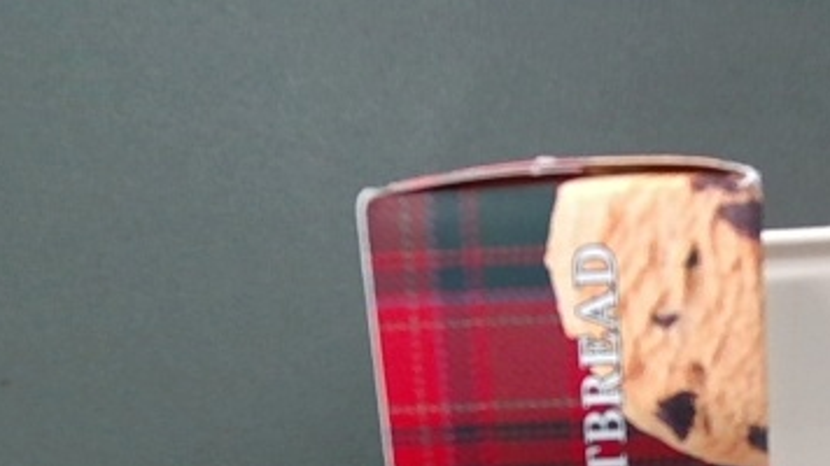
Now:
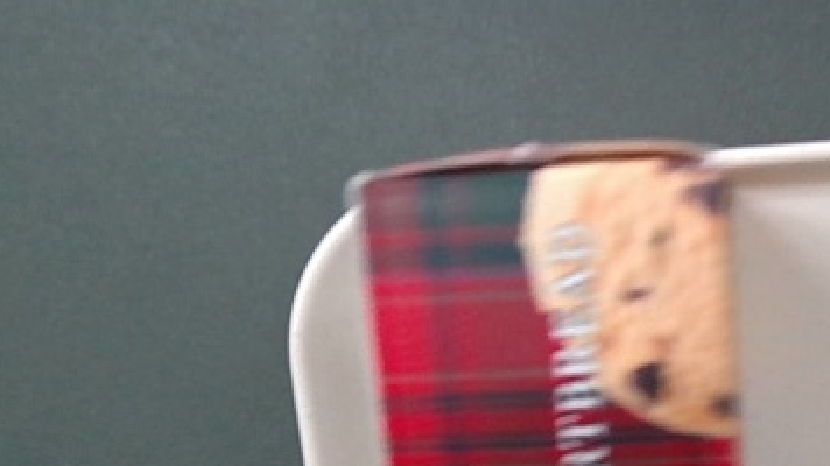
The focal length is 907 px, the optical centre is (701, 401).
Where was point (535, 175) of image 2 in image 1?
moved
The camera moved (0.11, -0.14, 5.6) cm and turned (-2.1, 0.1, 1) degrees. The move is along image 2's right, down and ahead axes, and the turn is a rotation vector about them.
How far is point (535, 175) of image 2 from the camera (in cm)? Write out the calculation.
Match in image 1: it moved, so can't triangulate
Depth by eye ~ 9.3 cm
